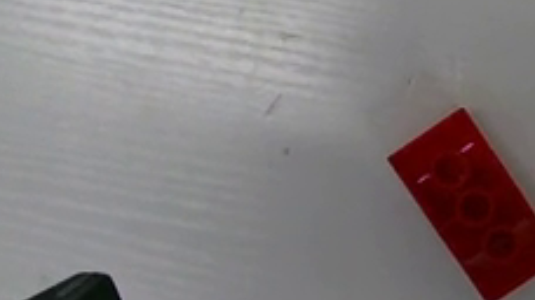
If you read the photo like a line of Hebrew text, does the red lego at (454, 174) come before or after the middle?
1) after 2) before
2) before
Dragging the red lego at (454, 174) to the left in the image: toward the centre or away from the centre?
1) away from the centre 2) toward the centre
2) toward the centre
